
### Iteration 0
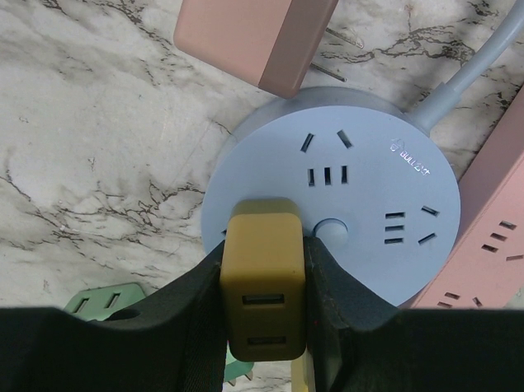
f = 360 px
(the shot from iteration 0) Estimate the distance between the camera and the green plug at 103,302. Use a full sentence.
From where the picture was taken, the green plug at 103,302 is about 19.2 cm away.

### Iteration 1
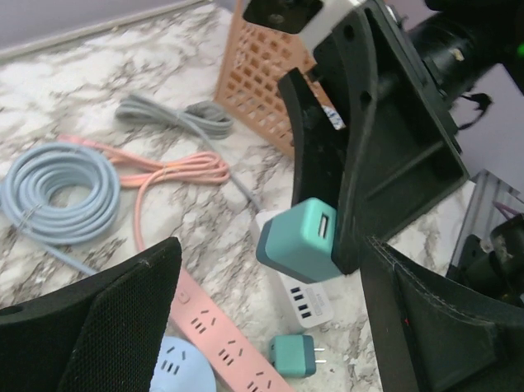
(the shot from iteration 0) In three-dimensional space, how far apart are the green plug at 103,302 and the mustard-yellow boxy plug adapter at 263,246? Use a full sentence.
Going straight from the green plug at 103,302 to the mustard-yellow boxy plug adapter at 263,246 covers 12.0 cm.
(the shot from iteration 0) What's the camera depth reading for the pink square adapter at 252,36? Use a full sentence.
As far as I can tell, the pink square adapter at 252,36 is 11.4 cm from the camera.
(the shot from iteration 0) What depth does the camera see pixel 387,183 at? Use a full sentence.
The estimated depth of pixel 387,183 from the camera is 13.3 cm.
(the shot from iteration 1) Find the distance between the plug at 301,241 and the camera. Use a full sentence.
The distance from the camera to the plug at 301,241 is 16.2 cm.
